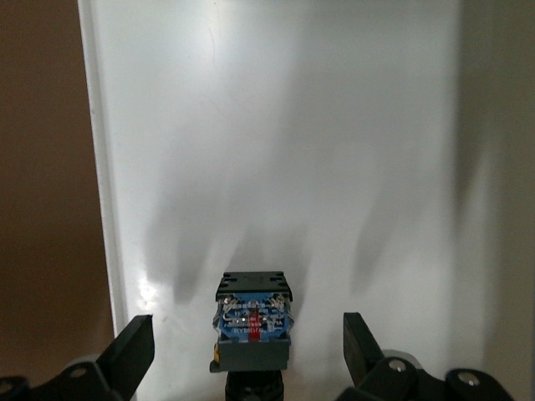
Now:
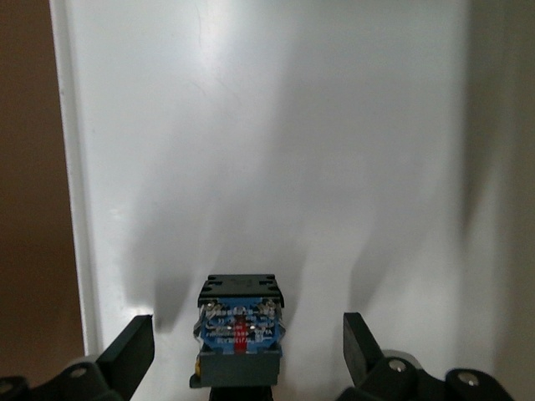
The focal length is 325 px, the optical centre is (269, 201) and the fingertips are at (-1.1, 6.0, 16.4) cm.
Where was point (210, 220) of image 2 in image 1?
[224, 222]
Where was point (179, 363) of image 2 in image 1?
[199, 350]
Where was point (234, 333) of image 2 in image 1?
[249, 324]
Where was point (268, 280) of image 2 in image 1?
[278, 277]
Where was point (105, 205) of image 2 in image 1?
[131, 210]
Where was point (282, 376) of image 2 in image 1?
[291, 361]
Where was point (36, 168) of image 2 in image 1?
[70, 178]
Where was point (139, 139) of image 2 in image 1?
[160, 151]
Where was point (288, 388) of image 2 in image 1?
[297, 371]
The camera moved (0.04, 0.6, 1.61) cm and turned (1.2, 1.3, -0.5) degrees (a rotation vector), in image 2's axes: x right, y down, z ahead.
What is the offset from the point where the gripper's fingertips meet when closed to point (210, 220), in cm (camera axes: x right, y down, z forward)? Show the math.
In image 1: (224, 222)
Lens distortion: small, but the point shifts too little to triangulate reliably
Depth by eye: about 15.2 cm
Right of the camera = (x - centre x) * depth / focal length = (210 - 269) * 15.2 / 325 = -2.8 cm
Down from the camera = (y - centre y) * depth / focal length = (220 - 201) * 15.2 / 325 = 0.9 cm
Offset = (right, down, depth) - fingertips = (-2.8, 0.9, 15.2) - (-1.1, 6.0, 16.4) = (-1.7, -5.1, -1.2) cm
Between the fingers? no
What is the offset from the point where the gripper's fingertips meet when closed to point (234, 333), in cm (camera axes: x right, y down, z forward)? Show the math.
In image 1: (249, 324)
Lens distortion: small
With the camera's turn undone = (249, 324) rotated by (-1.2, -1.3, 0.5) degrees = (240, 332)
Disparity in x = 240 - 234 = 6 px, too small to triangulate
Depth by eye: about 12.8 cm
Right of the camera = (x - centre x) * depth / focal length = (234 - 269) * 12.8 / 325 = -1.4 cm
Down from the camera = (y - centre y) * depth / focal length = (333 - 201) * 12.8 / 325 = 5.2 cm
Offset = (right, down, depth) - fingertips = (-1.4, 5.2, 12.8) - (-1.1, 6.0, 16.4) = (-0.3, -0.8, -3.6) cm
Between the fingers? maybe
